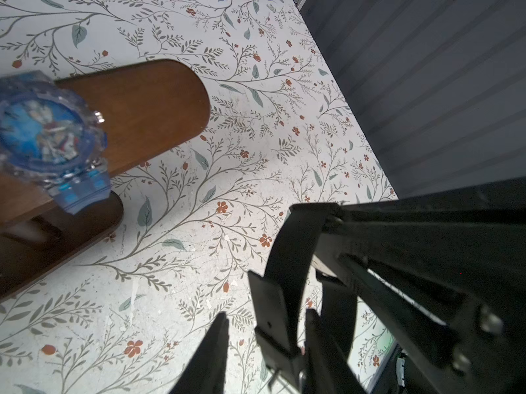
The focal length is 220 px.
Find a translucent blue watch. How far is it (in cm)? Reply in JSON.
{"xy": [36, 132], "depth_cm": 8.4}
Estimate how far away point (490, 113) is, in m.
0.41
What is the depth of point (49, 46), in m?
0.25
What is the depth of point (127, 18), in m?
0.30
